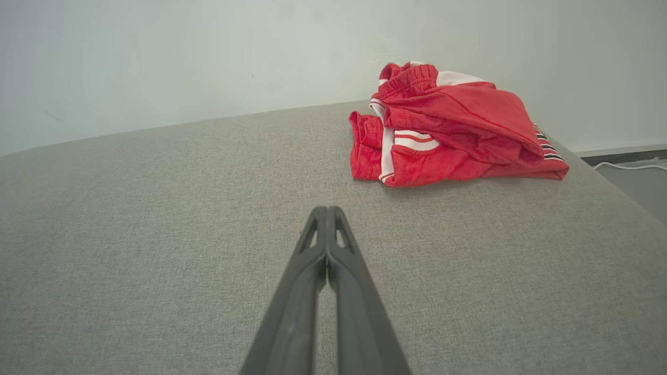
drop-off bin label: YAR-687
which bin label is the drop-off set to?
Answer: The drop-off bin label is YAR-687.
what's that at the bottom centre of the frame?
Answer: dark grey gripper fingers
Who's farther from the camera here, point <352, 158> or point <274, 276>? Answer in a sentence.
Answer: That's point <352, 158>.
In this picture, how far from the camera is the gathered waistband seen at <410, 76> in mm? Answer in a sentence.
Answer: It's roughly 250 millimeters from the lens.
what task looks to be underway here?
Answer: Probably picking up or folding clothing, though the gripper isn't touching anything yet.
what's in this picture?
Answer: A gripper points across a grey fabric-covered surface with a crumpled red and white garment lying near a pale wall.
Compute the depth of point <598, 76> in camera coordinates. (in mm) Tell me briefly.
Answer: Somewhere near 629 millimeters.
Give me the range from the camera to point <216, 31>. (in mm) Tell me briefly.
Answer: 520 millimeters, roughly.
